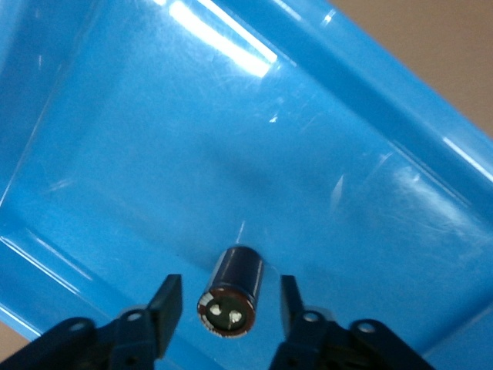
Q1. Figure out whether the capacitor seen at (233, 290) or the blue tray seen at (231, 153) is nearer the camera. Answer in JSON.
A1. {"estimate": "capacitor"}

Q2. How long is the capacitor seen at (233, 290) in actual size in cm? A rough figure will do. Answer in JSON.
A2. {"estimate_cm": 5}

Q3. i wonder if the capacitor seen at (233, 290) is wider than 4 cm
Answer in JSON.
A3. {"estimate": false}

Q4. Judging from the image, how far is the capacitor seen at (233, 290) from the blue tray seen at (231, 153) in cm? A rough figure will do. Answer in JSON.
A4. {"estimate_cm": 8}

